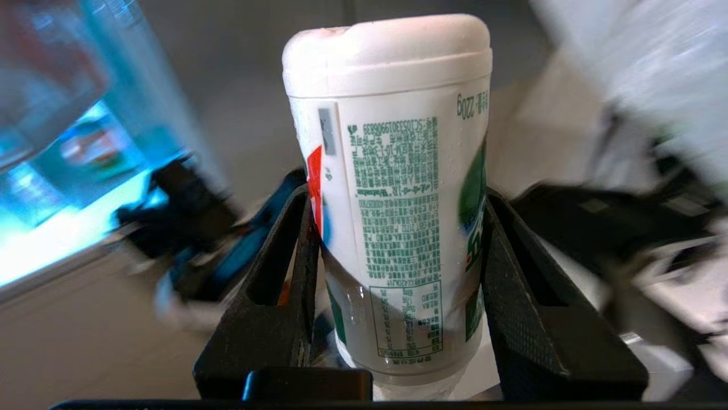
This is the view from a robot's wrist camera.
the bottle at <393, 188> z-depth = 0.074m
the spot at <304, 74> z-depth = 0.071m
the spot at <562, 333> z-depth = 0.063m
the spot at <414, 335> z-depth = 0.088m
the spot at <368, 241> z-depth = 0.080m
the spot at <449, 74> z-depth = 0.067m
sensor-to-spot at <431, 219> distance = 0.077m
